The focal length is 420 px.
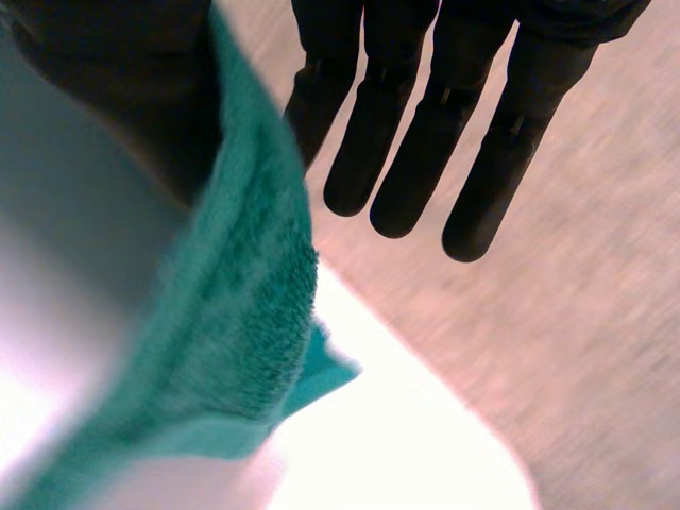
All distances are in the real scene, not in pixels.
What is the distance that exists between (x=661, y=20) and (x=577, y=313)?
0.315 meters

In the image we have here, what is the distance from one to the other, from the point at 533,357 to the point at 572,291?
0.092 metres

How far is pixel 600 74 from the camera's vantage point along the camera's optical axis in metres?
0.443

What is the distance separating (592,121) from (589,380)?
0.298 meters

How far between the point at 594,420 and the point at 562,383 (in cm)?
5.6

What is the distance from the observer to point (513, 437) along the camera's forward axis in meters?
0.525

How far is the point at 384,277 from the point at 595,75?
332 mm

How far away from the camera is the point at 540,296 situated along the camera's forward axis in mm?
497

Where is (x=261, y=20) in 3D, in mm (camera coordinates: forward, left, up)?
(565, 101, 314)

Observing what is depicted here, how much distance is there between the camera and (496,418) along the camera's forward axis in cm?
53.0

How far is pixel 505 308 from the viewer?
513 mm

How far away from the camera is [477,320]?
1.729ft

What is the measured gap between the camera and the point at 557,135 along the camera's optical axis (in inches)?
18.44

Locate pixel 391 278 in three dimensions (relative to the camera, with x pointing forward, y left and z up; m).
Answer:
(0.561, -0.074, -0.037)

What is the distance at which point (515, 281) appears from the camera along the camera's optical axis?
50.5cm

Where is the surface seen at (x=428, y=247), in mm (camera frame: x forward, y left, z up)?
(540, -119, 6)

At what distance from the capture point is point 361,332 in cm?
49.4

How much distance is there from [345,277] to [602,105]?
1.185 feet
